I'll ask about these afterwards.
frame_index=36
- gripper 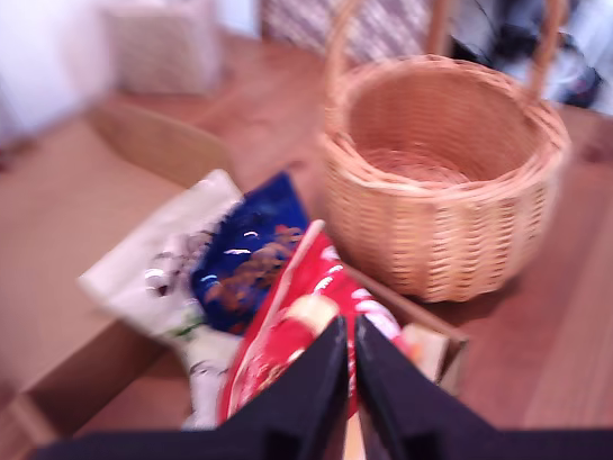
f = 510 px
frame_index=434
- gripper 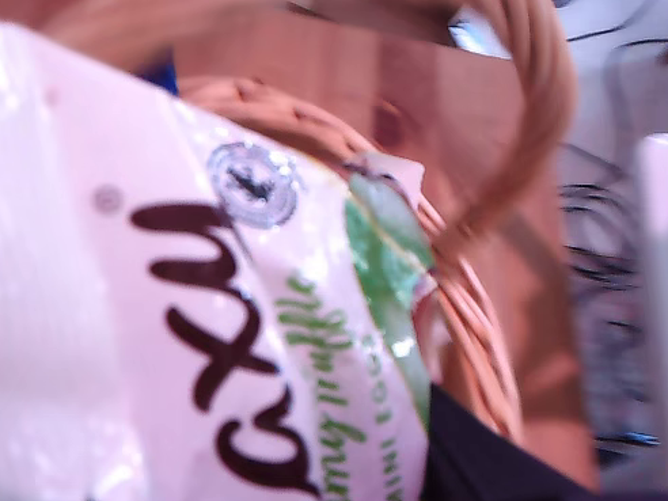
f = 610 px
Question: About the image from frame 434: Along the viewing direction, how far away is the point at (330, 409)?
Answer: The depth is 76mm.

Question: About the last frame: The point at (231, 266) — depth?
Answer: Around 72mm.

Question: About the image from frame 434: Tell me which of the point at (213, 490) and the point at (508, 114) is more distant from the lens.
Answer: The point at (508, 114) is further.

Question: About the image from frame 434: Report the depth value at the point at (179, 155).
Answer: It's 72mm away.

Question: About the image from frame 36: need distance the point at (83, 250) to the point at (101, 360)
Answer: About 118mm.

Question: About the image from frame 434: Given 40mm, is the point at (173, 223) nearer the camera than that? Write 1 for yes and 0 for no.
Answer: 0

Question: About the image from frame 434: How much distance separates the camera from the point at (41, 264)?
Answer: Roughly 64mm.

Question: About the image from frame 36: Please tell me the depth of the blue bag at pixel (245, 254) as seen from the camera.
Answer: Roughly 344mm.

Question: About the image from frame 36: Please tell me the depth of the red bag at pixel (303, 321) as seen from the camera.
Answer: I'd estimate 292mm.

